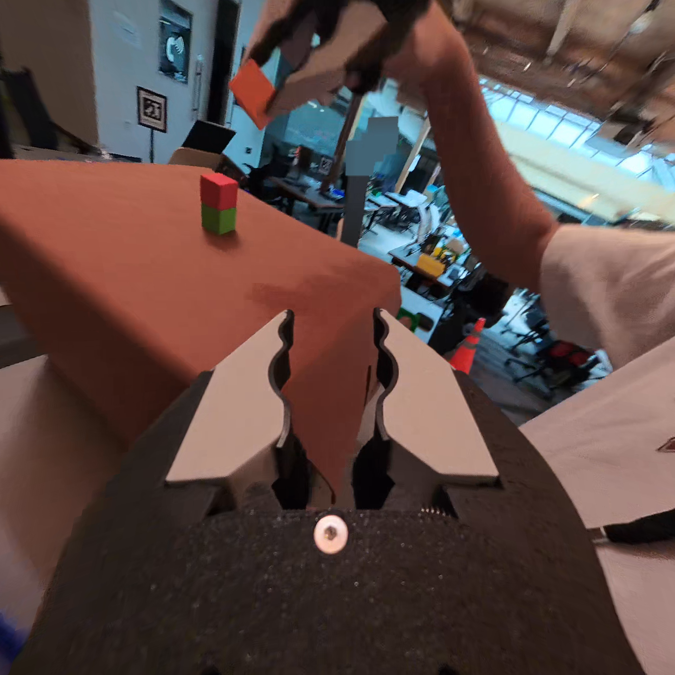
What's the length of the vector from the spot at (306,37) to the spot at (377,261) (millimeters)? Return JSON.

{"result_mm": 205}

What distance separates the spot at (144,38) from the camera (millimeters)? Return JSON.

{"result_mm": 3646}

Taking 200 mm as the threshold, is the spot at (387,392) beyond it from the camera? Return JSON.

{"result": false}

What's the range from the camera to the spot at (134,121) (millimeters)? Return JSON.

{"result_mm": 4014}

